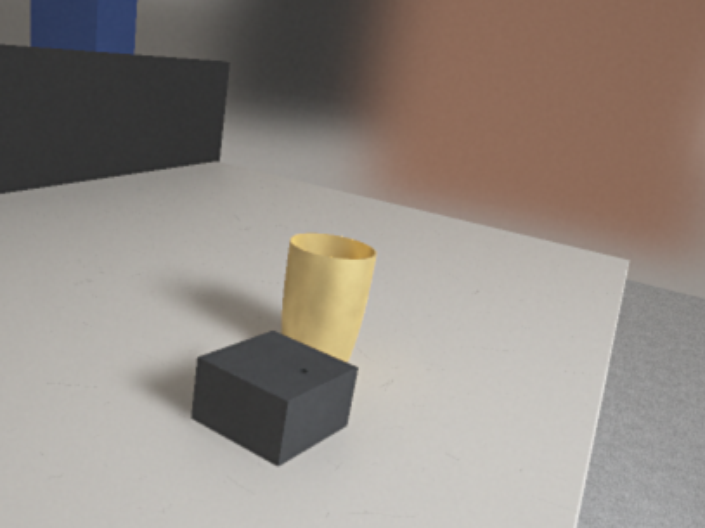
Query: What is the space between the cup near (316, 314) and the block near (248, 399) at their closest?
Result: 6 centimeters
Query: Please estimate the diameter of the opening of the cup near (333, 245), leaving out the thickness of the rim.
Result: 8 centimeters
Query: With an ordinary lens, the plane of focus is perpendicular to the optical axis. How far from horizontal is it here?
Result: 74 deg
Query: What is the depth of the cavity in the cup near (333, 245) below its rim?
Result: 11 centimeters
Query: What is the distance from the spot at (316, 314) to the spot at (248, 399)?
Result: 17 centimeters
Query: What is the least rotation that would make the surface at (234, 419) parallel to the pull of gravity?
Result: 0 deg
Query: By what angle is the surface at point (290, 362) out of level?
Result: 1 deg
